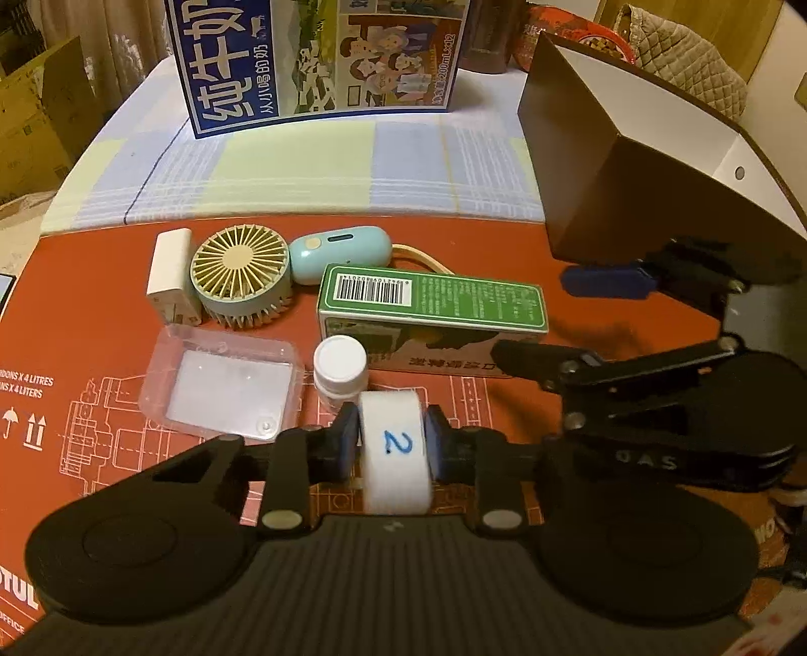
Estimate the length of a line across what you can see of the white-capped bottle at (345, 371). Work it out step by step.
True span ≈ 2.5 cm
Opposite edges: (313, 371), (368, 371)
Span in the image = 368 − 313 = 55 px
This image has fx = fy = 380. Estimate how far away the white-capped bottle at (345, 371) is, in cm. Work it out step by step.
Depth = focal length × true span / span in the image = 380 × 2.5 / 55 = 17.3 cm
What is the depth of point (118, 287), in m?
0.230
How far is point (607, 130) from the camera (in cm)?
18.9
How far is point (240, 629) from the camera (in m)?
0.035
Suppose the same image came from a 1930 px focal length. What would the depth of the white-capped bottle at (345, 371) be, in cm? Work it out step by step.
Depth = focal length × true span / span in the image = 1930 × 2.5 / 55 = 87.7 cm
